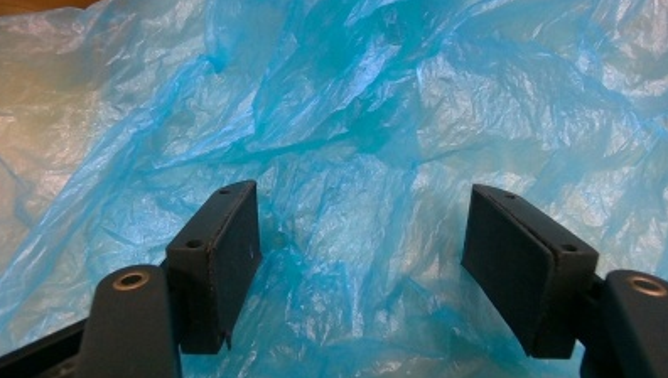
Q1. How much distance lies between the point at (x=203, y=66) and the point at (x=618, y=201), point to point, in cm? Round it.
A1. 14 cm

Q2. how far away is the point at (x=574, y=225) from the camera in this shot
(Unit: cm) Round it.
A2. 11 cm

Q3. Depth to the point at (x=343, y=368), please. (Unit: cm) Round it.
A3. 9 cm

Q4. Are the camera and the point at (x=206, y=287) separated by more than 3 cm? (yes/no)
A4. yes

